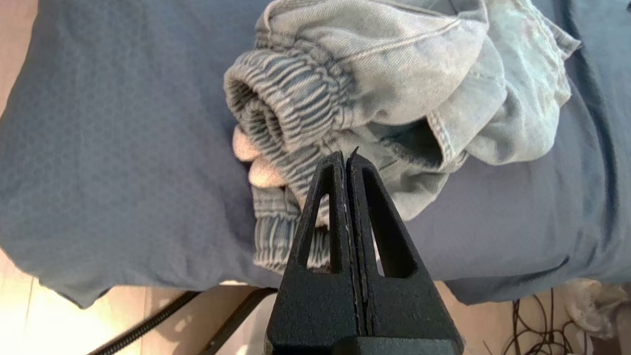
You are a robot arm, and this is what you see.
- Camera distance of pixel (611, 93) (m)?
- Maybe 0.551m.
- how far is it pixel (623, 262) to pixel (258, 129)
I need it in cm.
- Roughly 63.9cm.
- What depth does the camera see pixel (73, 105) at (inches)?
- Depth: 9.8in.
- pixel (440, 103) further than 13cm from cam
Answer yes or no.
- yes
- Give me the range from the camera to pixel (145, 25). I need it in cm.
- The camera is 26.3cm from pixel (145, 25).
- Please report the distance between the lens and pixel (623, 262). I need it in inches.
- The camera is 22.2in from pixel (623, 262).
